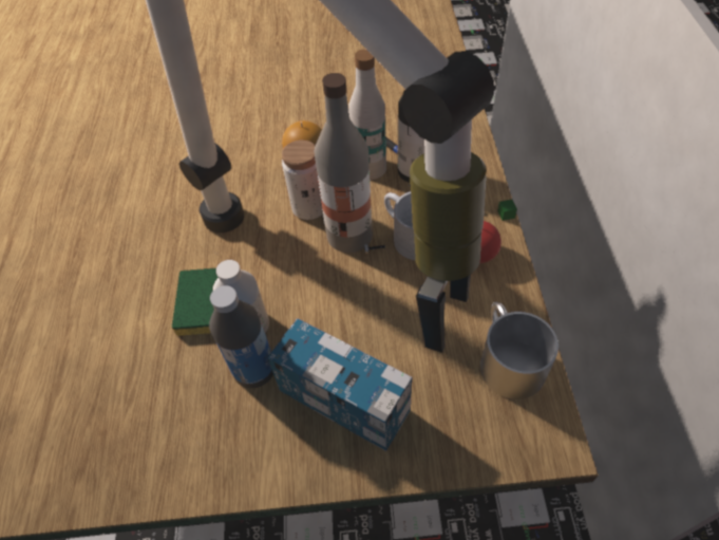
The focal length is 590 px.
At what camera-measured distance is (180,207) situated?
103.6cm

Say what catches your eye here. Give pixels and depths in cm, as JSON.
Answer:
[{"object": "block", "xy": [507, 209], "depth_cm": 96.5}, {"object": "jar", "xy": [302, 179], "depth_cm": 92.1}, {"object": "bottle", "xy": [343, 172], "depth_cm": 81.5}, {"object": "mug", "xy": [517, 351], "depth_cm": 83.0}]

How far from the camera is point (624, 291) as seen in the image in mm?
1181

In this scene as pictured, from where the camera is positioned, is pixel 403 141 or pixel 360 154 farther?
pixel 403 141

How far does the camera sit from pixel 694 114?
35.06 inches

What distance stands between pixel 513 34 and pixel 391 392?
1455 millimetres

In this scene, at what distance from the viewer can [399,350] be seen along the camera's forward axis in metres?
0.846

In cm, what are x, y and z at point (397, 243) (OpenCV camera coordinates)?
(6.1, -4.2, 94.0)

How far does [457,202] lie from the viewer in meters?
0.519

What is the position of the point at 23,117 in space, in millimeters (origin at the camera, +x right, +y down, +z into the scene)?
(-670, -303, 1204)

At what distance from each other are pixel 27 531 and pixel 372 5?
0.717 metres

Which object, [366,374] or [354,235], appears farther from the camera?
[354,235]

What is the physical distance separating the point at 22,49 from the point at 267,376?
1042 mm

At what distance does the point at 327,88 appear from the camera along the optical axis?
733 millimetres

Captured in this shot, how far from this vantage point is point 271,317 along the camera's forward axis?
891 mm

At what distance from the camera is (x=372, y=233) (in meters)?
0.969

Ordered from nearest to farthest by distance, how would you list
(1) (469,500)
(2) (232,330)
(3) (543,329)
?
(2) (232,330) → (3) (543,329) → (1) (469,500)

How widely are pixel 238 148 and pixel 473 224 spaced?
690 mm
